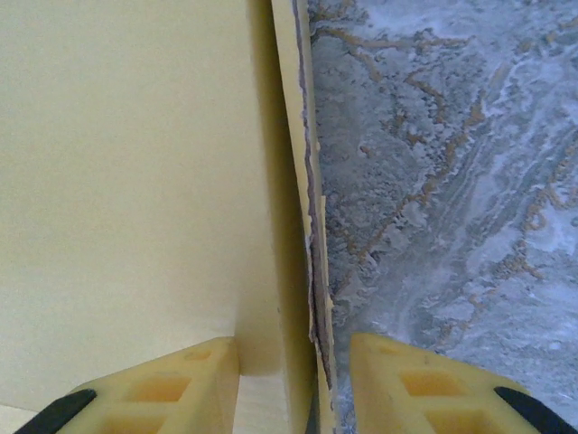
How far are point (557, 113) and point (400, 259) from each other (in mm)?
56

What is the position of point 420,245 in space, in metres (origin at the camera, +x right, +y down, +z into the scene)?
(0.040, 0.009, 0.108)

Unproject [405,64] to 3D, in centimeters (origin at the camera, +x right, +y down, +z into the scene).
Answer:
(3.1, -4.1, 9.4)

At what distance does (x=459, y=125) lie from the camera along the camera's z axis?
0.094 metres

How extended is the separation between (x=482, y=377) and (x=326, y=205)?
6.3 centimetres

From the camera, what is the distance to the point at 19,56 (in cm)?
9.0

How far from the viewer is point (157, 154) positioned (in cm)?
8.6

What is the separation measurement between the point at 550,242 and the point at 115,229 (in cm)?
12.0

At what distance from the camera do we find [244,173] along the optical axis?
3.21 inches

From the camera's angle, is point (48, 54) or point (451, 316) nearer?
point (48, 54)

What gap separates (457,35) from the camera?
88 mm

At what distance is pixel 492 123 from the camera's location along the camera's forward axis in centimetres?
9.2

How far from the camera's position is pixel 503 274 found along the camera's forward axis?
0.103m

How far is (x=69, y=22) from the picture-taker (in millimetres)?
84

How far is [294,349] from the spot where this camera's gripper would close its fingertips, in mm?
2

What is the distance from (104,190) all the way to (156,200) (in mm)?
16

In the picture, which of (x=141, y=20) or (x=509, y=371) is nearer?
(x=141, y=20)

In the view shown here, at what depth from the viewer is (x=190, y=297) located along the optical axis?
94 mm

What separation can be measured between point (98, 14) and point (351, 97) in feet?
0.217

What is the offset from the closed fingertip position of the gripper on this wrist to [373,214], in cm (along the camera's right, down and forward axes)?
(2.5, -3.6, 1.6)

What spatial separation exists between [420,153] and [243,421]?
92 millimetres

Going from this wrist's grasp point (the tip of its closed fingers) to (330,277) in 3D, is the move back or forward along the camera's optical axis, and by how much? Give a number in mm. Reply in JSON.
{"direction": "forward", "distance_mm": 27}

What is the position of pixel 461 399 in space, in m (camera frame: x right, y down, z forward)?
(0.029, 0.031, 0.060)

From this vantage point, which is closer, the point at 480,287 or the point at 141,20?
the point at 141,20

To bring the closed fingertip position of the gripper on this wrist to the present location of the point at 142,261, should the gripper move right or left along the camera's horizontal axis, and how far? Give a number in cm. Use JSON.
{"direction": "left", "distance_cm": 4.1}
